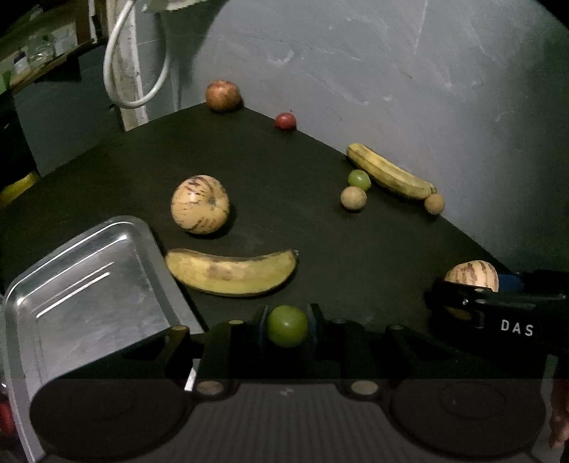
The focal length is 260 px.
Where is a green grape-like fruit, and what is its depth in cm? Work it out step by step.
Location: (359, 178)
Edges: (348, 175), (371, 184)
Apparent span = sqrt((371 - 348)**2 + (184 - 175)**2) = 25 px
Real span ~ 2.9 cm
Distance = focal length * real span / apparent span = 260 * 2.9 / 25 = 30.2 cm
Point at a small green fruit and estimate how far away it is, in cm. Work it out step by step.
Location: (287, 330)
Edges: (286, 348), (288, 305)
Apparent span = sqrt((288 - 286)**2 + (348 - 305)**2) = 43 px
Real span ~ 2.4 cm
Distance = focal length * real span / apparent span = 260 * 2.4 / 43 = 14.5 cm
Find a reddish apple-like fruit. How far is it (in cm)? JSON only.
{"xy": [222, 95], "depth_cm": 39.4}
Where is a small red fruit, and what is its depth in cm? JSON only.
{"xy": [285, 120], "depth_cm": 38.0}
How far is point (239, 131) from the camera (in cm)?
38.2
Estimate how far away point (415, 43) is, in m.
0.203
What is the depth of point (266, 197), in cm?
28.5
